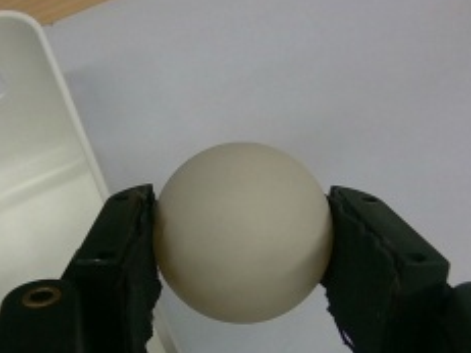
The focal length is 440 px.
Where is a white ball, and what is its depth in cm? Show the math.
Pixel: (243, 219)
Edges: (155, 232), (331, 232)
Span in pixels = 331 - 155 = 176 px
Actual span ≈ 3.8 cm
Distance from the camera = focal length * actual span / span in pixels = 440 * 3.8 / 176 = 9.5 cm
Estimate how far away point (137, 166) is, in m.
0.260
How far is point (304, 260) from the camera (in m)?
0.091
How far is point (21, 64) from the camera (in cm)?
20.5
